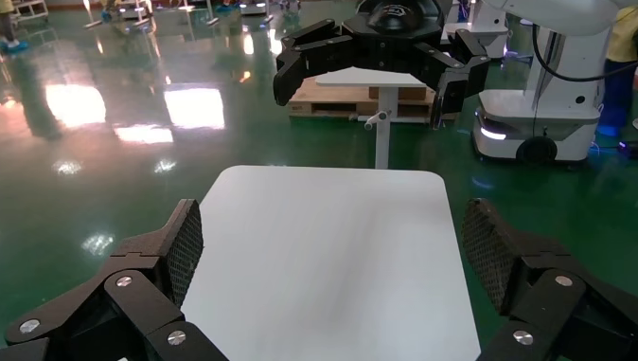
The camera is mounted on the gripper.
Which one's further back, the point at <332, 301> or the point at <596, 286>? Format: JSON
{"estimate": "point at <332, 301>"}

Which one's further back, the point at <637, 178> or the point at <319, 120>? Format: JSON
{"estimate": "point at <319, 120>"}

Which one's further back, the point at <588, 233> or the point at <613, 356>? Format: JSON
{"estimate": "point at <588, 233>"}

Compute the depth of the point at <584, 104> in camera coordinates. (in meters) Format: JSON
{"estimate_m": 1.98}

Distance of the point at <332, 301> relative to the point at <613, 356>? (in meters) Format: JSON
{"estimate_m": 0.62}

